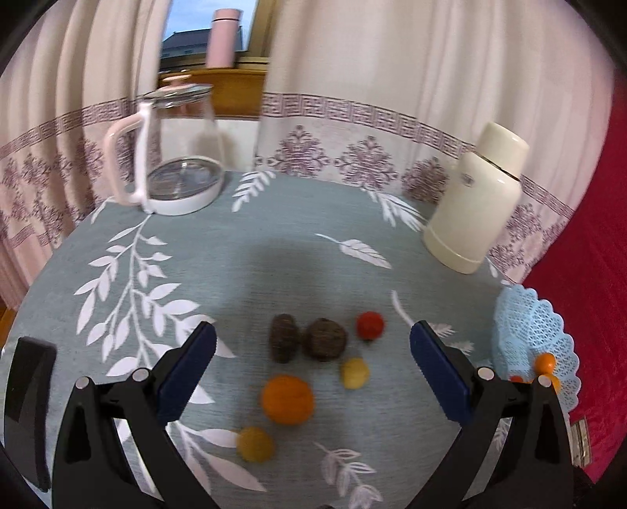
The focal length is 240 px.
**Question:** how far apart the tomato at (369, 324) and pixel (423, 272)
Report lengths in mm. Number only.
**Answer:** 157

**Question:** At what distance from the camera does the tomato at (369, 324) appear? Report lengths in mm. Number only.
**Answer:** 219

**Question:** What's the distance to pixel (454, 304) from the camera position? Report lengths in mm. Number only.
**Answer:** 284

**Question:** the depth at pixel (471, 204)? Report lengths in mm. Number only.
**Answer:** 294

**Question:** I need to know: is pixel (212, 371) nearer the camera than pixel (341, 335) is?
**Answer:** yes

**Question:** Find the distance between pixel (116, 190) and pixel (263, 62). Report lengths in mm. Number only.
**Answer:** 462

**Question:** Which is farther from the spot the photo was taken from, pixel (116, 190) or pixel (263, 62)?
**Answer:** pixel (263, 62)

**Question:** Please determine how far apart pixel (454, 304) and pixel (341, 335) are. Report lengths in mm. Number only.
**Answer:** 187

